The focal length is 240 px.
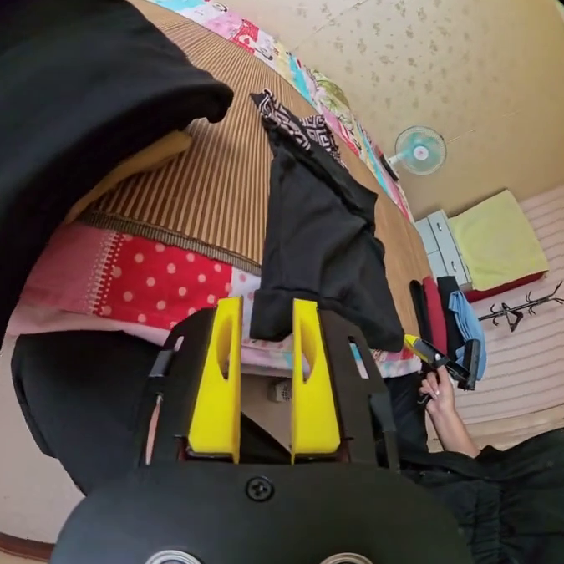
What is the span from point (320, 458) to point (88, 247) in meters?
0.253

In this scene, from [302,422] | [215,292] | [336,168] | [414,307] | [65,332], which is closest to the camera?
[302,422]

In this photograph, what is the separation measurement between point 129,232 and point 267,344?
230 mm

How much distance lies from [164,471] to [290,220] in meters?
0.379

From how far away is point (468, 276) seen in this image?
6.778 ft

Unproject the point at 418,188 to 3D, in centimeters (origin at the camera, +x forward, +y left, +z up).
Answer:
(221.7, -146.6, 102.9)

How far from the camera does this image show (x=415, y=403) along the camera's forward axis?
1.956 ft

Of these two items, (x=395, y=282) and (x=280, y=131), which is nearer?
(x=280, y=131)

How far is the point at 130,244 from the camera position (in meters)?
0.210

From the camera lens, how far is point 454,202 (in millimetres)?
2306

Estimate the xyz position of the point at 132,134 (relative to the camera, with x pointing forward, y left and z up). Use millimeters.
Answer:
(159, 128, 134)

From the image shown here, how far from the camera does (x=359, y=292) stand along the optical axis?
47.9 centimetres

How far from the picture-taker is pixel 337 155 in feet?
2.518

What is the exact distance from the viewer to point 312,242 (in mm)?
406

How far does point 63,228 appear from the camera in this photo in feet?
0.550

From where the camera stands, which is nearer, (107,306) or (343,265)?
(107,306)

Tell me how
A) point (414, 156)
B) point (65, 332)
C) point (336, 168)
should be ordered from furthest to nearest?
point (414, 156) > point (336, 168) > point (65, 332)

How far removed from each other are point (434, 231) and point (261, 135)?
270.0cm

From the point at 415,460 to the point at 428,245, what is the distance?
2.664m

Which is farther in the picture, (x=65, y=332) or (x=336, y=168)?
(x=336, y=168)

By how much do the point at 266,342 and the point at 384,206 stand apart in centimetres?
105.8

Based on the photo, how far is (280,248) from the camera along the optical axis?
345mm

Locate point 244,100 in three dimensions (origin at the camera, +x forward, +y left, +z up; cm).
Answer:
(46.8, 8.2, 43.6)
